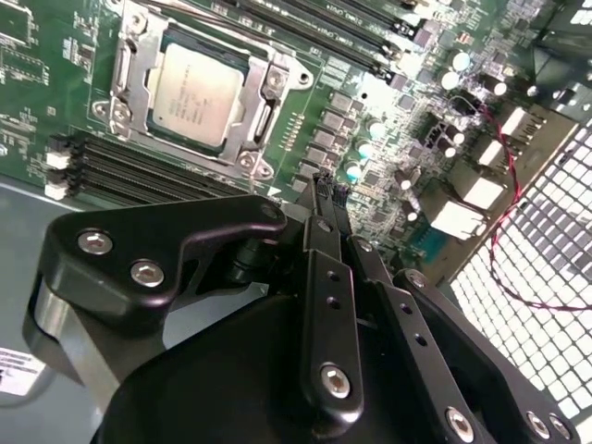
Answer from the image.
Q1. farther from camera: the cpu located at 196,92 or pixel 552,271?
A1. The cpu located at 196,92 is the more distant one.

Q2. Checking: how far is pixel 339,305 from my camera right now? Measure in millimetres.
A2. That's 84 millimetres.

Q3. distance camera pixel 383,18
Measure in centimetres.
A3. Approximately 16.6 centimetres.

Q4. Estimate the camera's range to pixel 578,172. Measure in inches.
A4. Estimated at 6.0 inches.

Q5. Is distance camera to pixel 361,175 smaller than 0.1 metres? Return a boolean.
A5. False

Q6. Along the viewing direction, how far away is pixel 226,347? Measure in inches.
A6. That's 2.7 inches.

